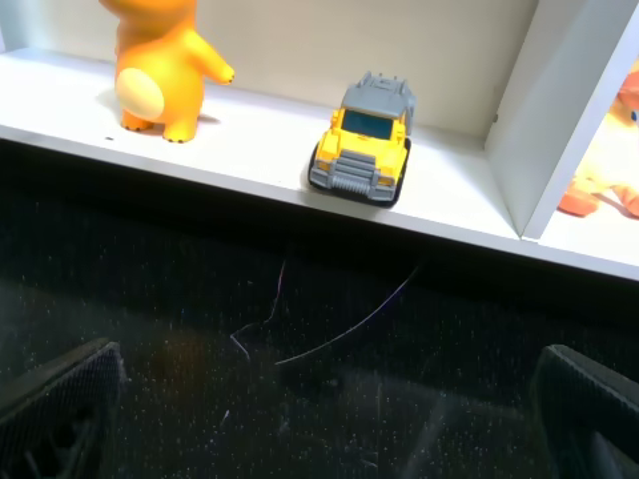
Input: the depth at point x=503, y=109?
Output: Approx. 38.9 cm
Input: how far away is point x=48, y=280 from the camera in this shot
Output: Approx. 32.4 cm
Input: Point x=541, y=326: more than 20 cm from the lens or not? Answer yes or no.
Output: Yes
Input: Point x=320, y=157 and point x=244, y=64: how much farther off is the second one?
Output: Approx. 18.0 cm
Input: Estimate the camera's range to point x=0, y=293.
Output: Approx. 30.4 cm
